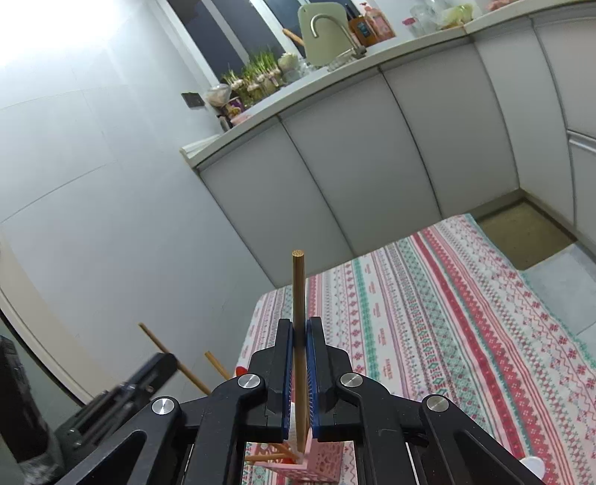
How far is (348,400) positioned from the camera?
3.03 inches

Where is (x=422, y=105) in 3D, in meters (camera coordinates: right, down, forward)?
(0.450, -0.527, 0.811)

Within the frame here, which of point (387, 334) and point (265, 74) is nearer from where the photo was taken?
point (387, 334)

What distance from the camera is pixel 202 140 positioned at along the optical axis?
3.595ft

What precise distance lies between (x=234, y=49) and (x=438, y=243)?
5.200ft

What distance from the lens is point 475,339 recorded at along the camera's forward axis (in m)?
0.326

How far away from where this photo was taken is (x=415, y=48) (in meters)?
0.691

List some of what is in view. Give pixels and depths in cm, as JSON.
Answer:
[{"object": "upright chopstick", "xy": [298, 284], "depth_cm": 11.3}, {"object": "basket", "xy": [324, 462], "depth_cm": 24.3}]

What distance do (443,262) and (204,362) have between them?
670mm

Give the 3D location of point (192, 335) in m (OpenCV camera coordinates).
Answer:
(-0.303, 0.243, 0.692)

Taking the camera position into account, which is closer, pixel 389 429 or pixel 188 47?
pixel 389 429

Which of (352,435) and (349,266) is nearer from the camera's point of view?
(352,435)

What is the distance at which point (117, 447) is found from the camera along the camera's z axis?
0.141 feet

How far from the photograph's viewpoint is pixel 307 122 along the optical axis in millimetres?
885

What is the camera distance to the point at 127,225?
0.619 metres

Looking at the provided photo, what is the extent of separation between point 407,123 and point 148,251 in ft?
3.134

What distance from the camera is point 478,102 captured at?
2.499 feet

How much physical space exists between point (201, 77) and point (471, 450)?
178.8 centimetres
